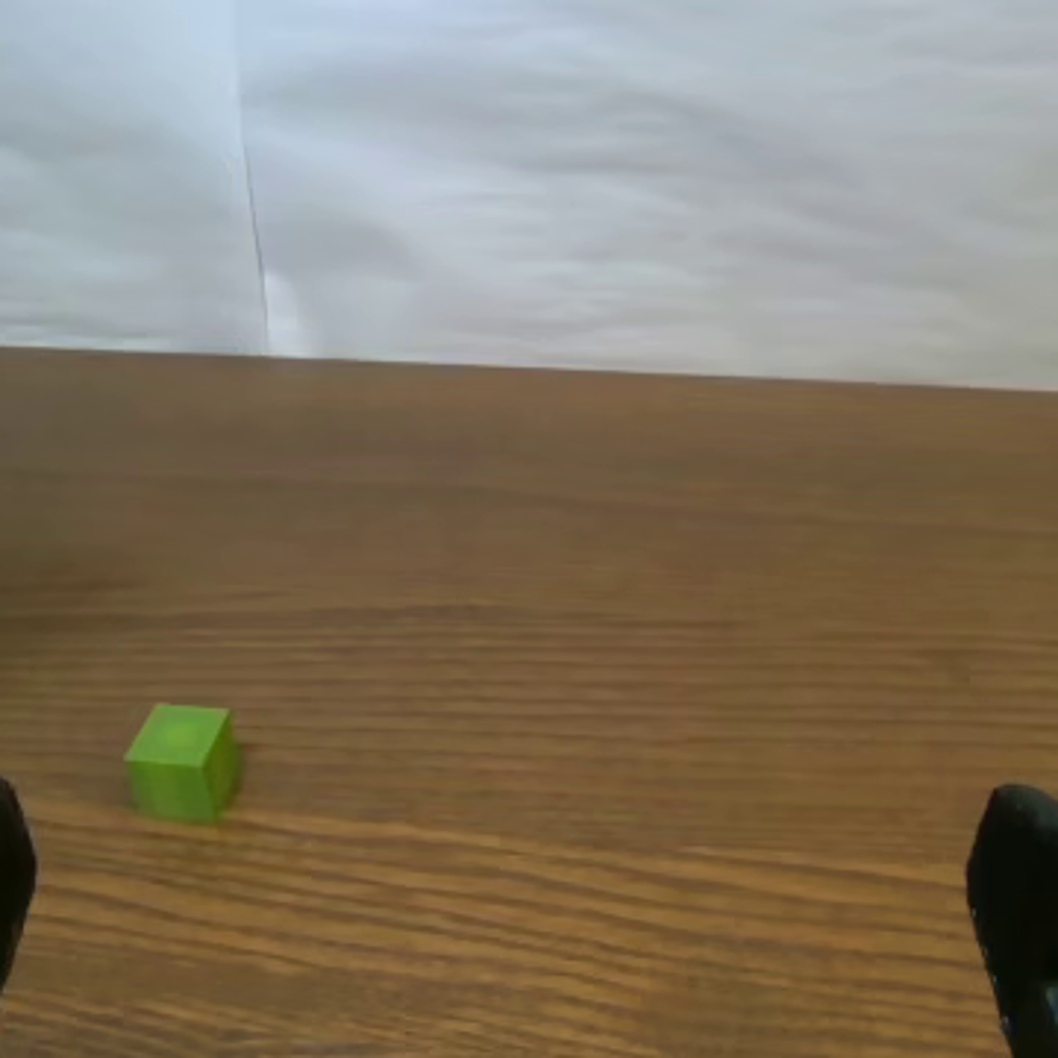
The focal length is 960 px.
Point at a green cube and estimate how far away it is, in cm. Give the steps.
Pixel: (186, 762)
Endpoints: (182, 706), (182, 821)
Span in pixels = 821 - 706 = 115 px
True span ≈ 3.8 cm
Distance from the camera = focal length · true span / span in pixels = 960 · 3.8 / 115 = 31.7 cm
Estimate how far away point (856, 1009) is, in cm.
26.3
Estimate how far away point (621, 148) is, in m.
0.556
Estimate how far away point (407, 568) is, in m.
0.440
